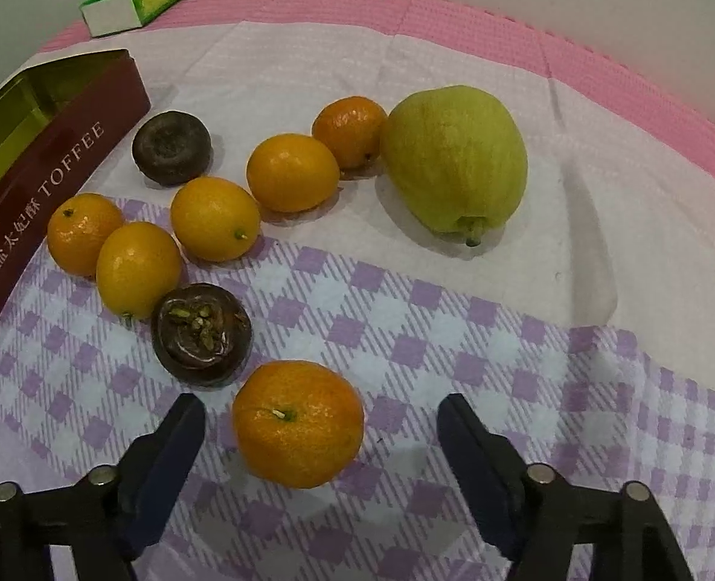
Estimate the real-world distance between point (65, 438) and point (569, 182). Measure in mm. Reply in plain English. My estimate is 294 mm.
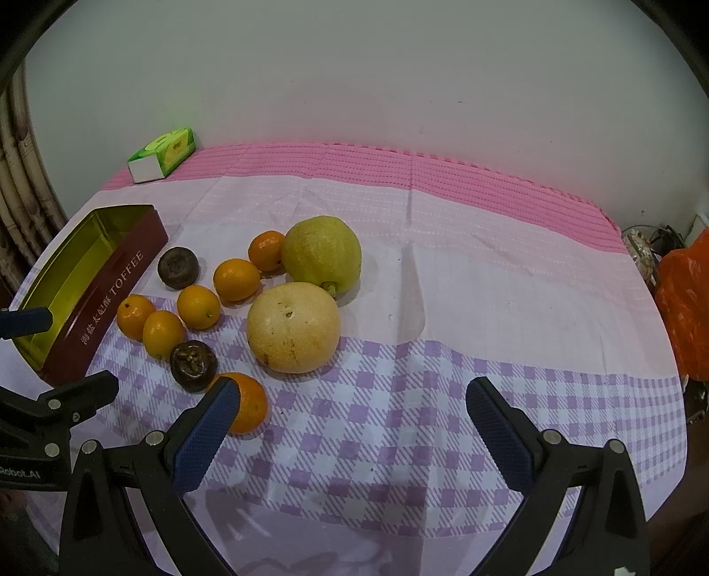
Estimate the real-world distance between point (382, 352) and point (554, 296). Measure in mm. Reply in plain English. My estimate is 218 mm.
